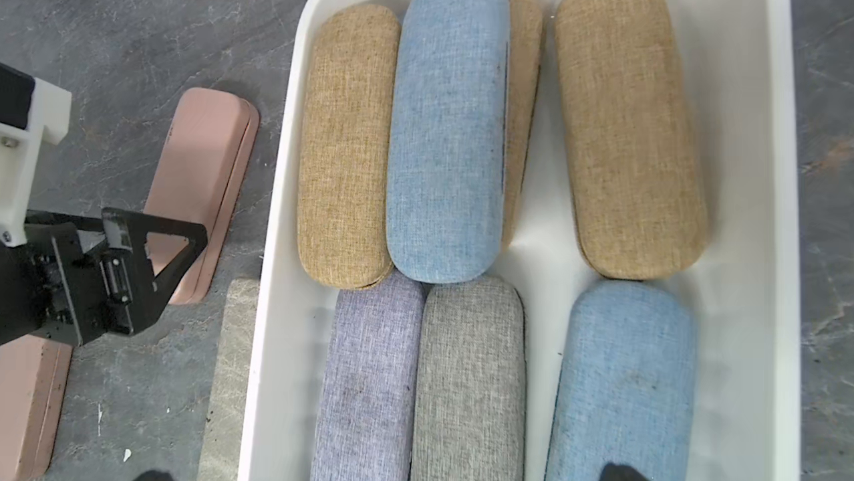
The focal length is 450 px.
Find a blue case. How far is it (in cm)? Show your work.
Pixel: (451, 61)
Edges: (391, 121), (503, 126)
Size in pixels = sqrt((503 - 391)^2 + (126 - 121)^2) = 112 px
Real size: about 5.9 cm
Depth = focal length * real size / size in pixels = 450 * 5.9 / 112 = 23.7 cm
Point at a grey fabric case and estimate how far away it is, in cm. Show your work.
Pixel: (469, 407)
Edges: (413, 433), (523, 436)
Size in pixels = sqrt((523 - 413)^2 + (436 - 433)^2) = 110 px
Real size: about 5.9 cm
Depth = focal length * real size / size in pixels = 450 * 5.9 / 110 = 24.1 cm
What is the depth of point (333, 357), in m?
0.277
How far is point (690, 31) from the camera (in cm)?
24.3
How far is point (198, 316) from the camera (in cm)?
37.2
